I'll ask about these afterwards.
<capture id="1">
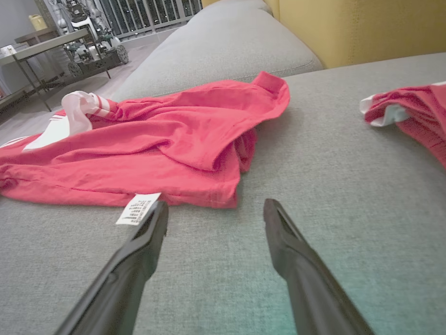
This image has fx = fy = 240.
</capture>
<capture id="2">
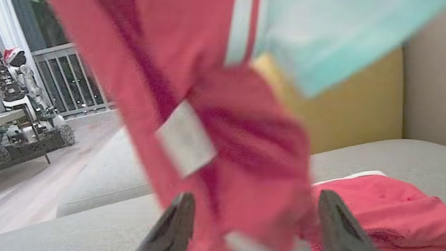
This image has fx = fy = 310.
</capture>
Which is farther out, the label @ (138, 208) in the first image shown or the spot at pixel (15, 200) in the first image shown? The spot at pixel (15, 200) in the first image shown
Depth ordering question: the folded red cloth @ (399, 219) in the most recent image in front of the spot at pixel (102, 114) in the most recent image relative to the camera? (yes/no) Yes
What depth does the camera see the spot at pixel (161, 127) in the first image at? Around 258 mm
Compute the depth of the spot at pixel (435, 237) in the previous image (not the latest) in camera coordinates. Around 135 mm
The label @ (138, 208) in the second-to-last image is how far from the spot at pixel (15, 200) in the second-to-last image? Around 175 mm
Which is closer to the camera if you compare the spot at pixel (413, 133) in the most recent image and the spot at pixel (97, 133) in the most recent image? The spot at pixel (413, 133) in the most recent image
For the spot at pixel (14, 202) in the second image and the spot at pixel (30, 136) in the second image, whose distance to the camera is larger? The spot at pixel (30, 136) in the second image
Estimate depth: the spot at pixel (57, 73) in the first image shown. Around 2819 mm
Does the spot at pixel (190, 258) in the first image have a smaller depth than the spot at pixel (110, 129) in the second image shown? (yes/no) Yes
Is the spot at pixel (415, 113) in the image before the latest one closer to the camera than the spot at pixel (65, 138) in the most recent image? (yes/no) Yes
